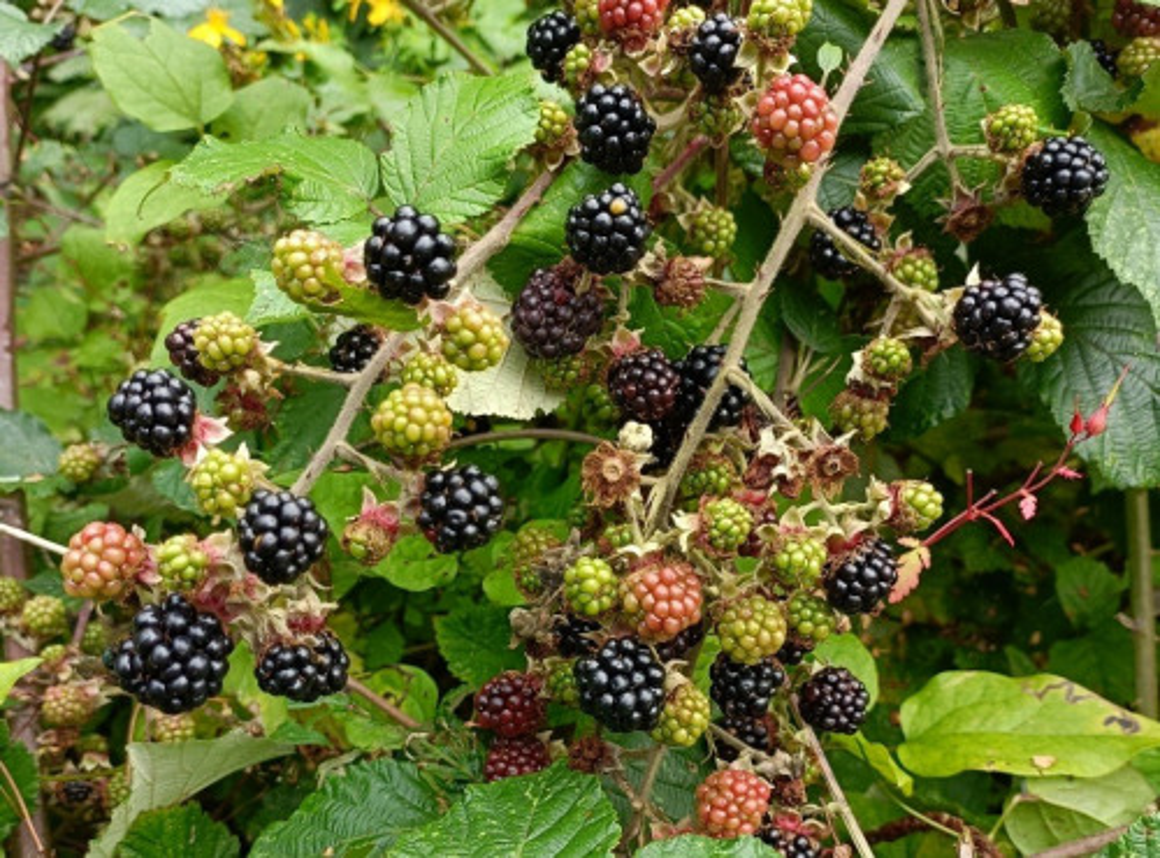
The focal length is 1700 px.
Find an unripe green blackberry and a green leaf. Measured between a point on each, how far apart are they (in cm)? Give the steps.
Unripe green blackberry: at (411, 423), depth ≈ 29.1 cm
Green leaf: at (302, 168), depth ≈ 35.5 cm
Gap in the image plane ≈ 6.1 cm
Depth gap = 35.5 − 29.1 = 6.4 cm
Straight-line distance = √(gap in the image plane² + depth gap²) = √(6.1² + 6.4²) = 8.8 cm
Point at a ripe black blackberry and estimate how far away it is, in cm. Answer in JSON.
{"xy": [172, 657], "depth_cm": 28.3}
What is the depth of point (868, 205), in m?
0.363
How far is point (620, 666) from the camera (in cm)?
30.0
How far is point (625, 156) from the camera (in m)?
0.334
